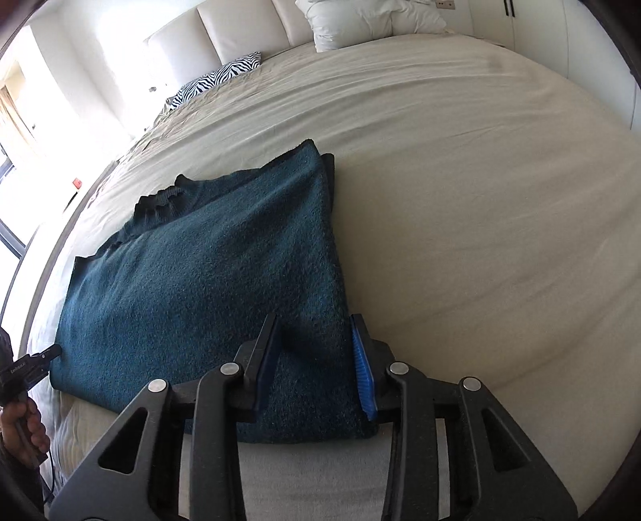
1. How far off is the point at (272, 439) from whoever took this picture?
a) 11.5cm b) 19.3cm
a) 11.5cm
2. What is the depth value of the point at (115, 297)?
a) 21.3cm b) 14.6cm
a) 21.3cm
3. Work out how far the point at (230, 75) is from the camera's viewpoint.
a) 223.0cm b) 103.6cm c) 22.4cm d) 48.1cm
b) 103.6cm
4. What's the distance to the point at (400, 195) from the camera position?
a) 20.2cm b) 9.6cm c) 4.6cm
a) 20.2cm
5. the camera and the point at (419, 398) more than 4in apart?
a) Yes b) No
b) No
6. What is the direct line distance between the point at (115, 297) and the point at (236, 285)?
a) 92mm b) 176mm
b) 176mm
